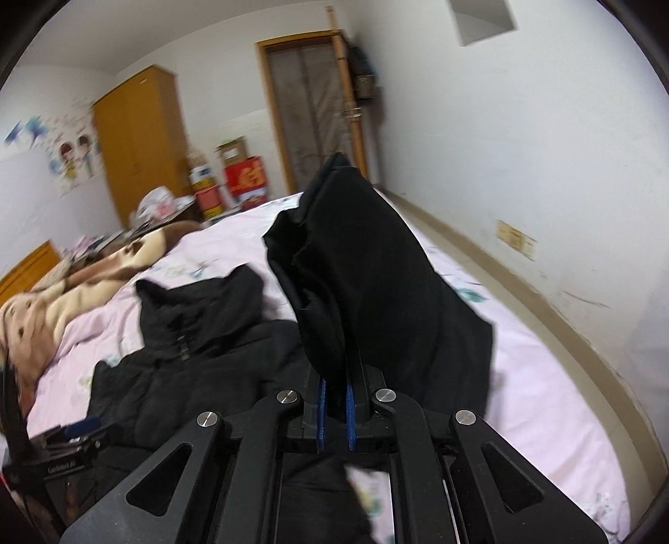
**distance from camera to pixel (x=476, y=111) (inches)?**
approx. 34.4in

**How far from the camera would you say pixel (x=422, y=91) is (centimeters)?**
approx. 122.6cm

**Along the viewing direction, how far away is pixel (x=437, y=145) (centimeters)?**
approx. 133.0cm

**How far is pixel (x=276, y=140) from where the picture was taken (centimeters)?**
approx. 235.2cm

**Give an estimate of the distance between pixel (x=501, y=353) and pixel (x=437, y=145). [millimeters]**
approx. 1477mm

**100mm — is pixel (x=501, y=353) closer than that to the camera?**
no

